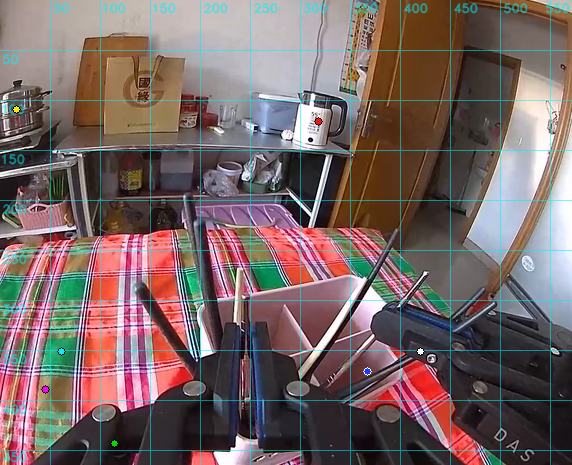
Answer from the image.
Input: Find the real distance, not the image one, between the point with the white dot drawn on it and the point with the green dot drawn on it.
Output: ~12.8 centimeters.
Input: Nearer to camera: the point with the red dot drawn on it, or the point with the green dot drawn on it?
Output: The point with the green dot drawn on it.
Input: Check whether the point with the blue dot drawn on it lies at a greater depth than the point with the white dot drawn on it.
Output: Yep.
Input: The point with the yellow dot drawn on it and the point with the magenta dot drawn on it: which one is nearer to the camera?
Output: The point with the magenta dot drawn on it.
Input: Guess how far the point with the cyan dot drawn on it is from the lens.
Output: ~23.7 centimeters.
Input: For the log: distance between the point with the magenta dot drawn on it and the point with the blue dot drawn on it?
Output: ~32.8 centimeters.
